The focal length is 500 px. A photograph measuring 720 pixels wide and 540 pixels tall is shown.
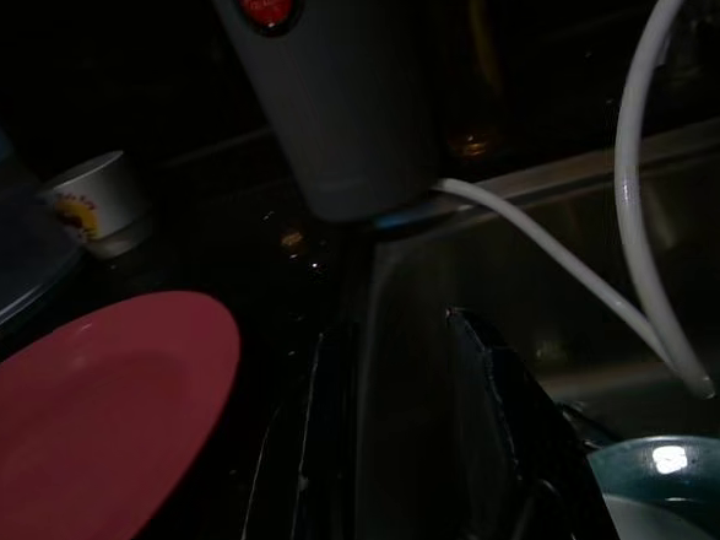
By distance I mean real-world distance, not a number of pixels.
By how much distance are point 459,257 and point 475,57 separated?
0.476ft

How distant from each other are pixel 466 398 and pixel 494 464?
0.048 feet

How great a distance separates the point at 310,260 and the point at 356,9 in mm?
158

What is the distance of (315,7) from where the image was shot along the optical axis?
282 mm

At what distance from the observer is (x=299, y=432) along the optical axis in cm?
7.2

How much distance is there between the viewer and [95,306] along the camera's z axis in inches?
14.90

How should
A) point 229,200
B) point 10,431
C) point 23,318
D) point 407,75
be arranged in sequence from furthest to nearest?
point 229,200 > point 23,318 > point 407,75 > point 10,431

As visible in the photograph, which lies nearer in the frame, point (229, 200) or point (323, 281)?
point (323, 281)

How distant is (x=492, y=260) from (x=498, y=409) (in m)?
0.29

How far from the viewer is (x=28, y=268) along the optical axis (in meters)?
0.42

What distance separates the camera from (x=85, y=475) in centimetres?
22.6

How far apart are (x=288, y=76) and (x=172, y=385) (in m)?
0.20

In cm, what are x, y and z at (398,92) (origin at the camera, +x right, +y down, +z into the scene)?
(2.5, -11.8, 32.1)

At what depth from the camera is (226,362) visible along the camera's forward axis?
0.24 metres

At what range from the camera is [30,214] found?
433 mm

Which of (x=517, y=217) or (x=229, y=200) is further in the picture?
(x=229, y=200)

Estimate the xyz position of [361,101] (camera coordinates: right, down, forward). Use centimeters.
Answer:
(0.1, -11.0, 31.6)

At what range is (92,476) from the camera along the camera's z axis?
0.732ft

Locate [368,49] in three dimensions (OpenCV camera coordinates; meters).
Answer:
(0.006, -0.137, 0.301)

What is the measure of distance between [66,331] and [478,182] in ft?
0.99

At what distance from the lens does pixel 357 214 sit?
35.9 cm

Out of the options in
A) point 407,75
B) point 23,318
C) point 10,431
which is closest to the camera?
point 10,431

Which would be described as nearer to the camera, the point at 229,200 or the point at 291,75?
the point at 291,75
